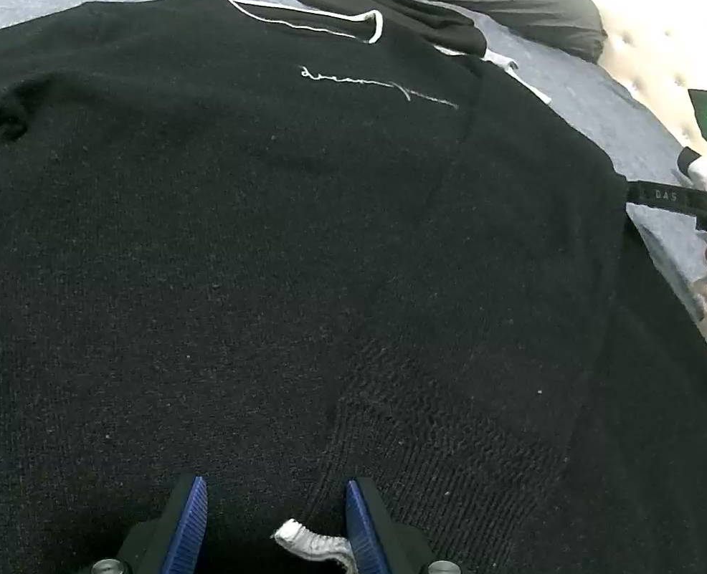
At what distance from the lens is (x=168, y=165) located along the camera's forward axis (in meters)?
0.164

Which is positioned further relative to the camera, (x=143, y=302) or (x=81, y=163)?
(x=81, y=163)

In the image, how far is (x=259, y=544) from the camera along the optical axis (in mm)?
97

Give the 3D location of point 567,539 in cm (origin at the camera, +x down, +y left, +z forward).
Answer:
(8.2, -8.0, 12.5)

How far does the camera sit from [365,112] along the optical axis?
0.254 meters

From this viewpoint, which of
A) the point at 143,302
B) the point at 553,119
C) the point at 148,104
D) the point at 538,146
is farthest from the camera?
the point at 553,119

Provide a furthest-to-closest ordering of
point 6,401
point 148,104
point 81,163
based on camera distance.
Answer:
1. point 148,104
2. point 81,163
3. point 6,401

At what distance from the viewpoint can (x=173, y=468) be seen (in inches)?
3.92

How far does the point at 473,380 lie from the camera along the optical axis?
0.495 ft

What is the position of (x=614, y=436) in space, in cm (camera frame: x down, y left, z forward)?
(5.8, -12.0, 16.5)

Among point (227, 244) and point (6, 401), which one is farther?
point (227, 244)

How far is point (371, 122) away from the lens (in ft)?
0.811

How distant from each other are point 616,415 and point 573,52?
3.779 feet

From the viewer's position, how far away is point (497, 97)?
0.377 meters

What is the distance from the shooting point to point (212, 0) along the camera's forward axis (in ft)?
1.033

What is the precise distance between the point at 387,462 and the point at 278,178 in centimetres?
12.2

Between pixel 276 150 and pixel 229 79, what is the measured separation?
0.233ft

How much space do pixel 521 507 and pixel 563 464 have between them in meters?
0.030

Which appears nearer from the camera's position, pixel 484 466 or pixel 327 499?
pixel 327 499

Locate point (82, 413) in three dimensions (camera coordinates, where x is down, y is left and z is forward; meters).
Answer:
(0.032, 0.072, 0.098)

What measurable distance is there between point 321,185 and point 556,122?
0.314 meters

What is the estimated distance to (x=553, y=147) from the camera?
35.2 cm

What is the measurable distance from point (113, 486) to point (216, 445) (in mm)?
30
